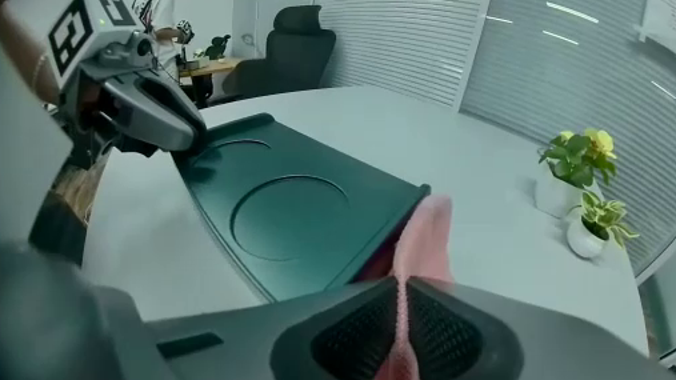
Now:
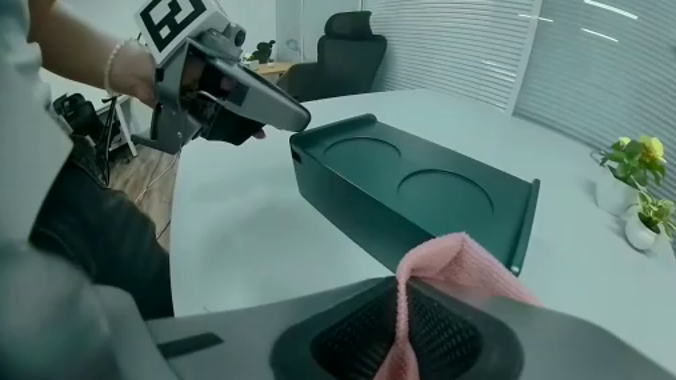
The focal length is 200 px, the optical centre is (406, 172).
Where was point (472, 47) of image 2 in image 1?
[421, 43]
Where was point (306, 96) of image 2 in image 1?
[248, 94]
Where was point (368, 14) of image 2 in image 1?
[318, 8]
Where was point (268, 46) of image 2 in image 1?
[223, 40]
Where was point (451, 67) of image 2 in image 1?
[400, 63]
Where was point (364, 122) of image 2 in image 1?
[259, 121]
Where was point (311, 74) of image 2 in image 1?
[259, 70]
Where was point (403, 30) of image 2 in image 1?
[358, 25]
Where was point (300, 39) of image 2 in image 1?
[254, 34]
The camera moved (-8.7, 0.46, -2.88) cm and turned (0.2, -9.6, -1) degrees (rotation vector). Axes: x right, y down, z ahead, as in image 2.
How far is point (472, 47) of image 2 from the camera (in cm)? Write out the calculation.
Same point in image 1: (421, 43)
Lens distortion: too large to triangulate
Depth by eye ≈ 75.8 cm
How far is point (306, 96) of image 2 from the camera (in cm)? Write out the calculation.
Same point in image 1: (248, 94)
Lens distortion: too large to triangulate
Depth by eye ≈ 121.4 cm
